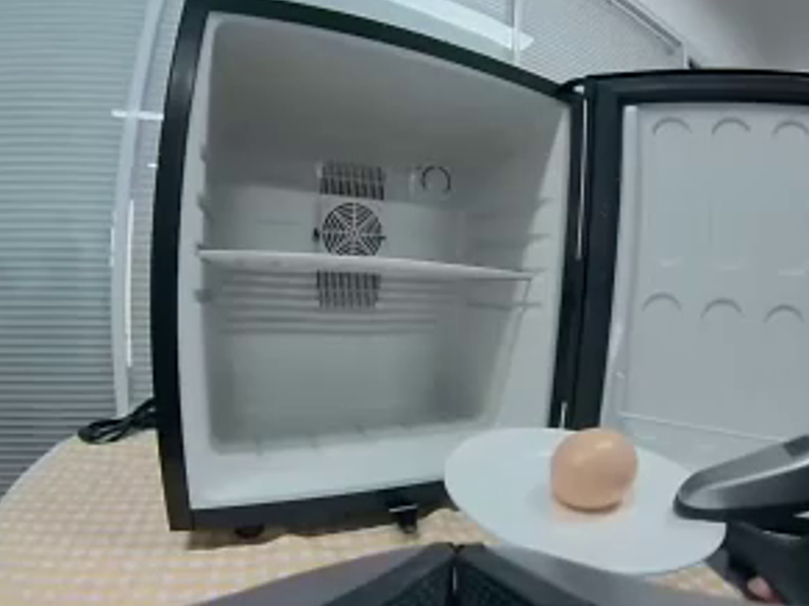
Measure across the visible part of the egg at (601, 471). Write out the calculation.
Physical size ≈ 4.5 cm
Endpoints: (551, 471), (635, 471)
Apparent size = 635 - 551 = 84 px
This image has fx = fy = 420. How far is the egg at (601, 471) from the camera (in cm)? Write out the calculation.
Distance = focal length * physical size / apparent size = 420 * 4.5 / 84 = 22.5 cm
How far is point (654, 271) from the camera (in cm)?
39.1
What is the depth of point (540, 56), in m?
1.35
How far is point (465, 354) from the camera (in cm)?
62.0
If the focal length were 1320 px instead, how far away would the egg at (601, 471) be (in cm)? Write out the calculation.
Distance = focal length * physical size / apparent size = 1320 * 4.5 / 84 = 70.7 cm
